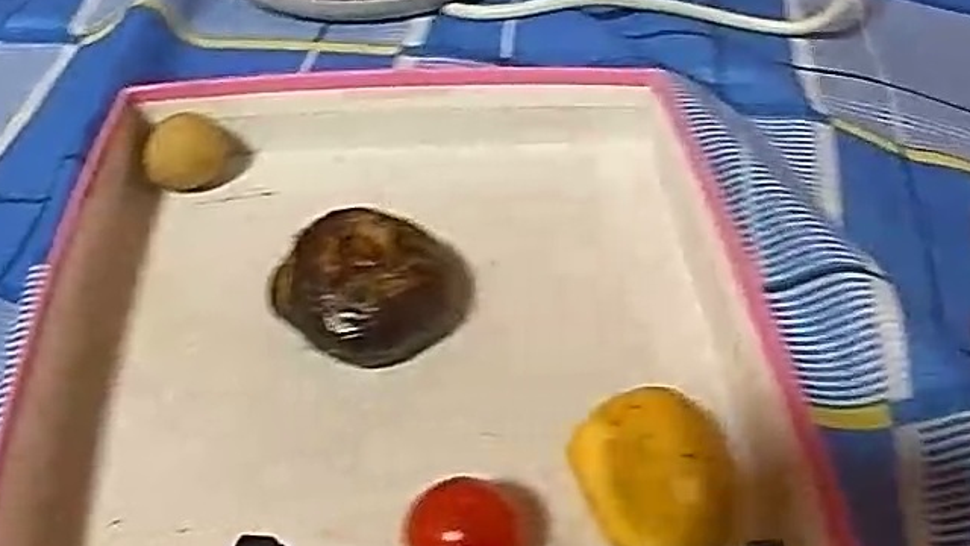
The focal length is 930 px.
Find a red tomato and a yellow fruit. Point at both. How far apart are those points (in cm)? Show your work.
Red tomato: at (463, 536), depth ≈ 19.6 cm
Yellow fruit: at (652, 478), depth ≈ 20.9 cm
Gap in the image plane ≈ 4.4 cm
Depth gap = 20.9 − 19.6 = 1.3 cm
Total distance = √(gap in the image plane² + depth gap²) = √(4.4² + 1.3²) = 4.6 cm
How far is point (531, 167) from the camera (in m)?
0.319
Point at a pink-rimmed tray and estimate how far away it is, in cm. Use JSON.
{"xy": [58, 316], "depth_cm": 23.5}
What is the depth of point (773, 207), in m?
0.294
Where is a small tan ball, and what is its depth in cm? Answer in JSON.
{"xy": [187, 152], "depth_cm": 29.4}
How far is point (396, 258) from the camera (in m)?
0.249
